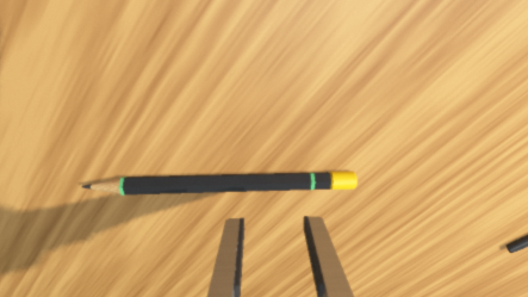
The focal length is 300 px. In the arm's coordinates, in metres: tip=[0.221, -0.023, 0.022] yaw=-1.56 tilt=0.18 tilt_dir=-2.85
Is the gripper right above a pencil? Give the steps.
Pencil: at (228, 183)
Where the gripper would land: (265, 157)
Error right in the picture: about -0.020 m
Error up in the picture: about -0.009 m
Picture right, in the arm's axes = (cos(yaw), sin(yaw)) = (cos(-1.56), sin(-1.56)) = (0.011, -1.000)
Picture up, in the arm's axes = (-sin(yaw), cos(yaw)) = (1.000, 0.011)
Move = error right * picture right + error up * picture up = -0.020 * (0.011, -1.000) + (-0.009) * (1.000, 0.011) = (-0.009, 0.020) m
New position = tip + move = (0.221, -0.023) + (-0.009, 0.020) = (0.212, -0.003) m
Distance to move = sqrt((-0.009)^2 + 0.020^2) = 0.022 m
Lined up (within 0.02 m)? 0.022 >= 0.02, so no
